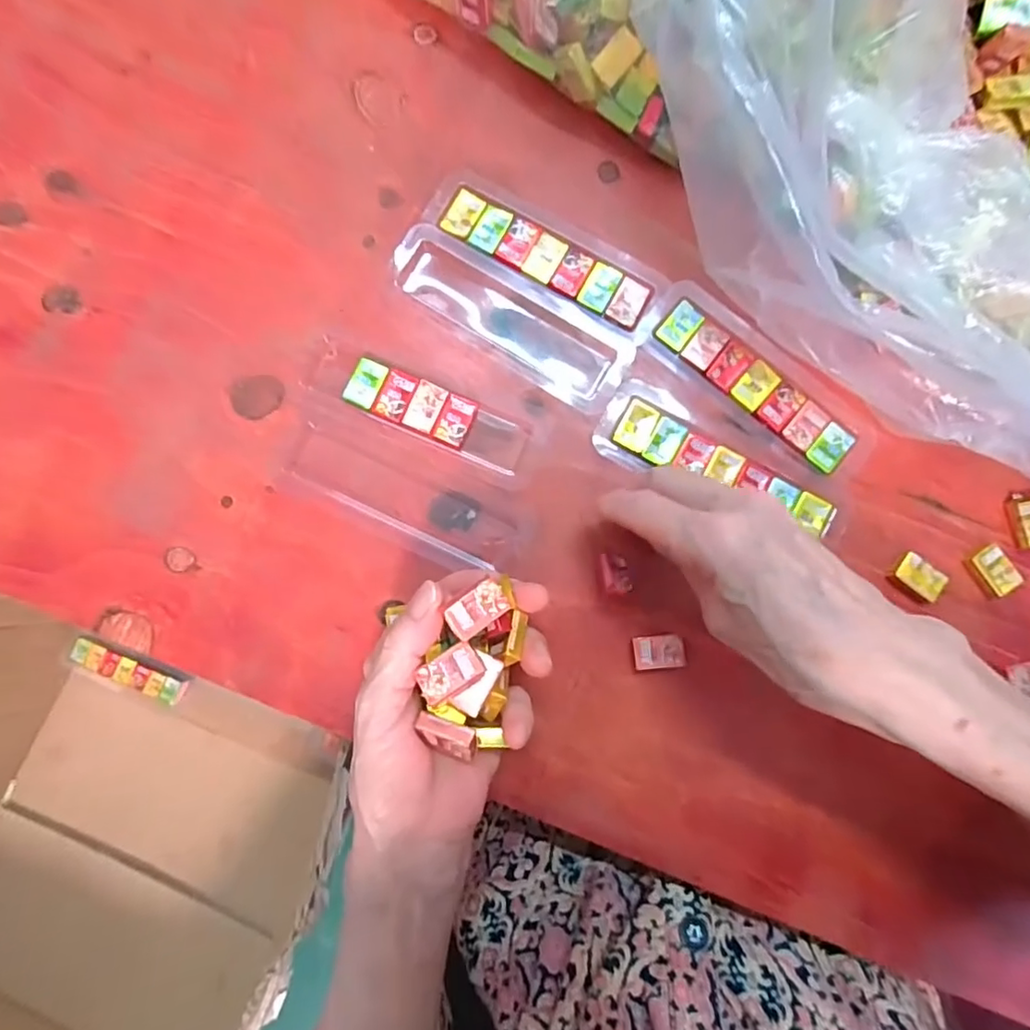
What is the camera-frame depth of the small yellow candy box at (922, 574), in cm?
30.2
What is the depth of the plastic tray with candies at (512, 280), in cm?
31.0
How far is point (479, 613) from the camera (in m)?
0.23
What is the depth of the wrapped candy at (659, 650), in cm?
29.2
